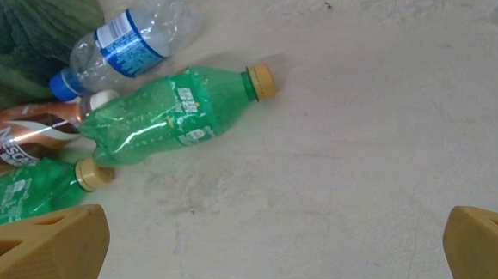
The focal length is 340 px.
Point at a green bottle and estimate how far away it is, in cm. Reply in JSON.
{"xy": [186, 108], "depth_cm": 26.1}
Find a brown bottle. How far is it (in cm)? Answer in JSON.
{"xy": [35, 130], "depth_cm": 31.0}
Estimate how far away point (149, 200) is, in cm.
30.2
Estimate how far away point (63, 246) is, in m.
0.08
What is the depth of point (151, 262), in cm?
28.2
